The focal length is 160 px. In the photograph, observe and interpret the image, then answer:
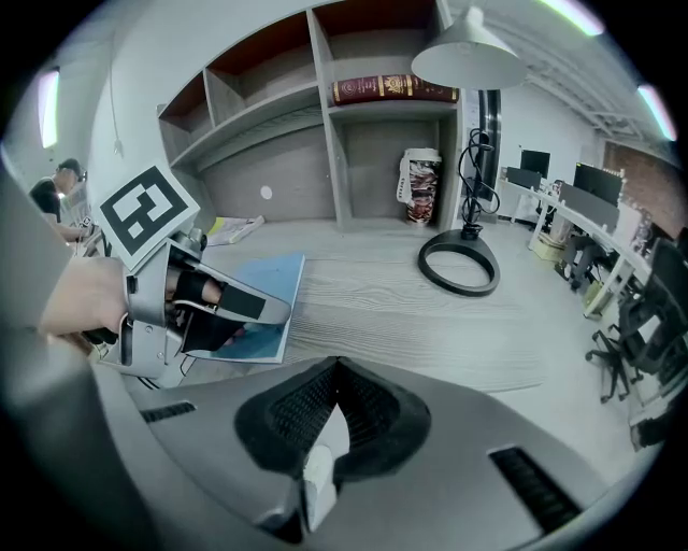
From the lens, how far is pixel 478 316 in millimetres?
165

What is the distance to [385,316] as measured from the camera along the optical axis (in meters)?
0.188

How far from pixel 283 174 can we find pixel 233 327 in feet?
1.630

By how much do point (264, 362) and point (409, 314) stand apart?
173 millimetres

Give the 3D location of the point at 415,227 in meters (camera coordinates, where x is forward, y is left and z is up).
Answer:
(0.384, -0.193, 0.130)

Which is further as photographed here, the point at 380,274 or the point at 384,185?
the point at 384,185

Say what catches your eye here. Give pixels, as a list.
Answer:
- red book (392, 88)

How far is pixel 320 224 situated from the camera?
1.546 ft

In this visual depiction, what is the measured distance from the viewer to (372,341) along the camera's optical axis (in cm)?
16.5

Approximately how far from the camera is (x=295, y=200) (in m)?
0.506

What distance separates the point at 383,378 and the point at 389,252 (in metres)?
0.259

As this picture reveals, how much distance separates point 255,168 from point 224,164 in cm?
15.1

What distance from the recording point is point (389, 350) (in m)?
0.155

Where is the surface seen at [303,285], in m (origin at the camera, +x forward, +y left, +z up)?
(0.251, 0.058, -0.012)

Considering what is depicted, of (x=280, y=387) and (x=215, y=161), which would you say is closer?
(x=280, y=387)

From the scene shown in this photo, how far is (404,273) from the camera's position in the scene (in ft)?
0.809

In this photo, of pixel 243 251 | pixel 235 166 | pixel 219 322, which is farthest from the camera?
pixel 235 166

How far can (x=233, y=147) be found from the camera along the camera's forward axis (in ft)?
1.296
